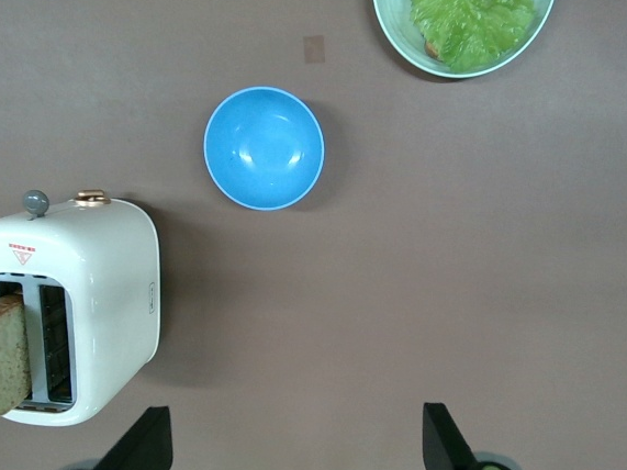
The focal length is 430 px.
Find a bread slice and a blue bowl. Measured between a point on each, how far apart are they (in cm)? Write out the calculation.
Bread slice: at (1, 383), depth ≈ 40.8 cm
Blue bowl: at (262, 140), depth ≈ 51.1 cm
Offset across the image ≈ 35.4 cm
Depth offset = 51.1 − 40.8 = 10.3 cm
Straight-line distance = √(offset across the image² + depth offset²) = √(35.4² + 10.3²) = 36.9 cm
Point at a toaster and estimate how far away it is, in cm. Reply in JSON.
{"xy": [79, 257], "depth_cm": 40.7}
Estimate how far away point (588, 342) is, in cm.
57.4
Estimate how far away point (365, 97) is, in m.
0.508
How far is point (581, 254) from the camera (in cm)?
54.5
